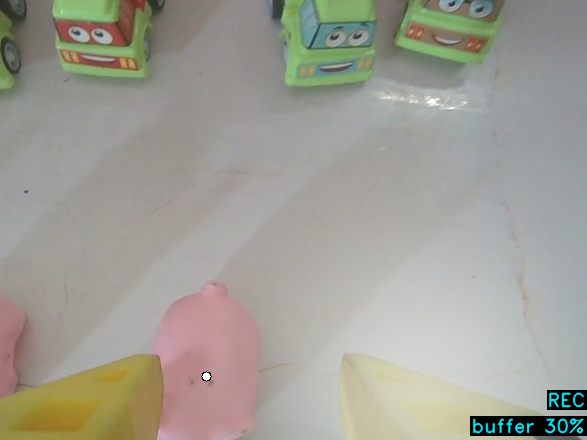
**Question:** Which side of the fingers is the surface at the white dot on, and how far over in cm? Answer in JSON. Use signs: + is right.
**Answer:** {"right_cm": -1.1}

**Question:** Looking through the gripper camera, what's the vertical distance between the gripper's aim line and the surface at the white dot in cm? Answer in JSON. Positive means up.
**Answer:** {"up_cm": -0.8}

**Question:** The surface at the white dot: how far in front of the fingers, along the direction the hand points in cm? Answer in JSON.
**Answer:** {"result_cm": 0.8}

